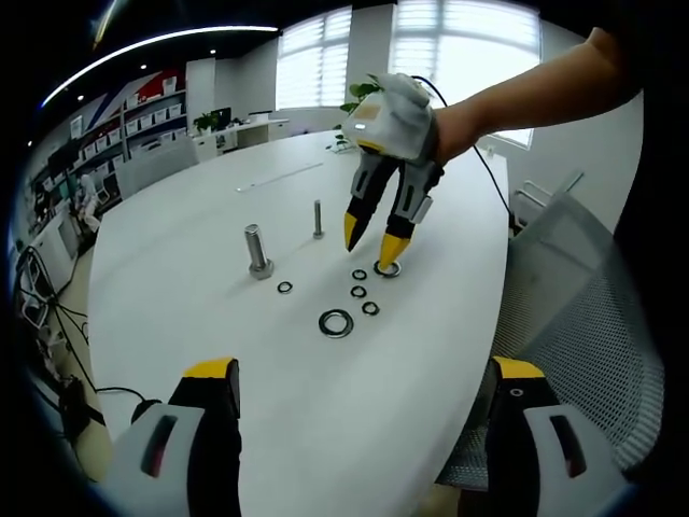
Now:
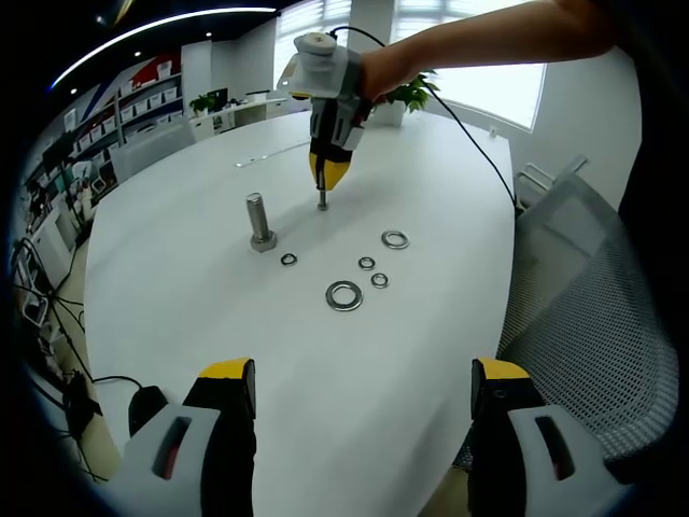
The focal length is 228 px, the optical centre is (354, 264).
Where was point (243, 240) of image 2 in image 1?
[242, 267]
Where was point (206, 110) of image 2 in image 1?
[209, 128]
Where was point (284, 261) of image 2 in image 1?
[281, 289]
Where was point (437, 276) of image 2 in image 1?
[428, 303]
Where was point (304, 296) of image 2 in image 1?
[298, 324]
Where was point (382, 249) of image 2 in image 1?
[374, 278]
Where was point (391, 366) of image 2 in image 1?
[379, 391]
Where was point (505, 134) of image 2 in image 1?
[503, 152]
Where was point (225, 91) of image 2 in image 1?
[228, 110]
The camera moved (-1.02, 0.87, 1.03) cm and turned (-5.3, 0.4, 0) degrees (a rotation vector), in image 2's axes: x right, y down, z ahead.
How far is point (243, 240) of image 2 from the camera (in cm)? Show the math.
In image 1: (242, 267)
Lens distortion: too large to triangulate
Depth ~ 27.2 cm
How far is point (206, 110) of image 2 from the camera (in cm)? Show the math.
In image 1: (209, 128)
Lens distortion: too large to triangulate
Depth ~ 191.4 cm
